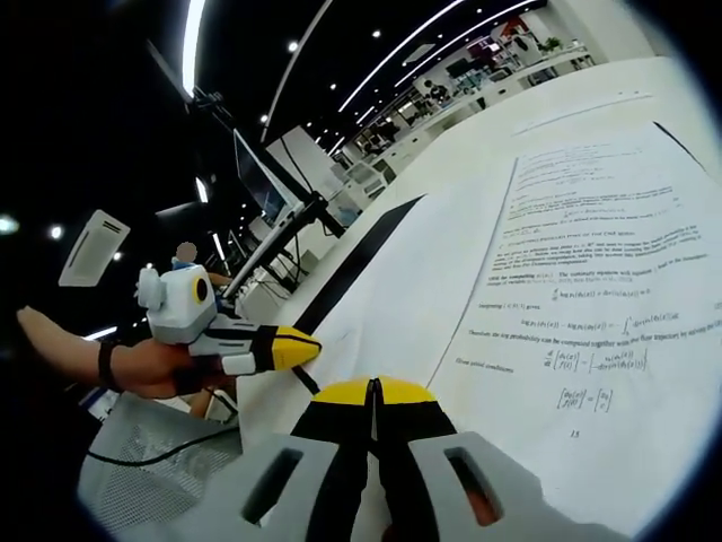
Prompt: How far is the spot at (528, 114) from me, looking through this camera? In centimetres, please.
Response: Its depth is about 32cm.

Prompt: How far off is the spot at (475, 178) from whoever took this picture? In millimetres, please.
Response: 261mm from the camera.

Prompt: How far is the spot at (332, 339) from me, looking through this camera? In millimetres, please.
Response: It's roughly 224mm from the lens.

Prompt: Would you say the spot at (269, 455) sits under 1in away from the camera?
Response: nope

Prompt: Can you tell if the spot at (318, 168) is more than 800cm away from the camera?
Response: nope

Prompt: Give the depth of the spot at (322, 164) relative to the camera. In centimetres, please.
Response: Roughly 425cm.

